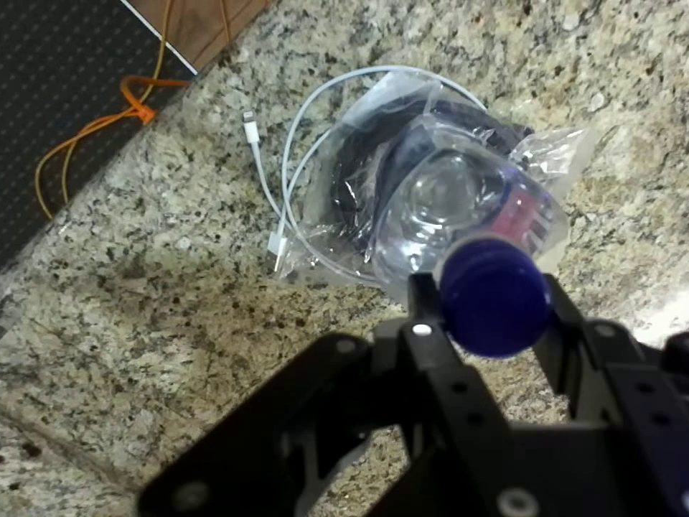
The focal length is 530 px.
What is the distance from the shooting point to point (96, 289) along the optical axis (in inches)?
15.26

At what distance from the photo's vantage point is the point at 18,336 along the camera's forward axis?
1.243 ft

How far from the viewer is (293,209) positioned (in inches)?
14.35

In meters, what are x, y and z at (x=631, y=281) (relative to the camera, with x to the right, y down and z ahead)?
(0.229, 0.018, 0.402)

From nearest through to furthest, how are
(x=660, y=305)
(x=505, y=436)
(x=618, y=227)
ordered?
(x=505, y=436) < (x=618, y=227) < (x=660, y=305)

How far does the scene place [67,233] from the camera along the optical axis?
1.208 feet

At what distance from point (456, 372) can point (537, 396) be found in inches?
15.55

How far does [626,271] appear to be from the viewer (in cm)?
39.8

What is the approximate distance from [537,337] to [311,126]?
9.23 inches

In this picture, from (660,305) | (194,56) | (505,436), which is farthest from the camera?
(194,56)

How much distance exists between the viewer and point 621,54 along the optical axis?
0.324 meters

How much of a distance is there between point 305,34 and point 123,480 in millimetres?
305

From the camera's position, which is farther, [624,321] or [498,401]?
[498,401]

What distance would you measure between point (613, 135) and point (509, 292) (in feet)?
0.876

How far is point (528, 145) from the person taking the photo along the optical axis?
0.347 m

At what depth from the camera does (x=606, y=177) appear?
362 mm

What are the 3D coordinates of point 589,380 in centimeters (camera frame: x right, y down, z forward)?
(5.4, 2.7, 11.1)

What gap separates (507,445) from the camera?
80mm

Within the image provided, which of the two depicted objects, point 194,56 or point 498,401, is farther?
point 194,56

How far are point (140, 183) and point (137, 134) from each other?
0.101ft

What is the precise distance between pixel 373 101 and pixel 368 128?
18 millimetres

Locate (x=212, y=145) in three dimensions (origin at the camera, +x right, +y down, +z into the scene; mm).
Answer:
(-83, -72, 343)
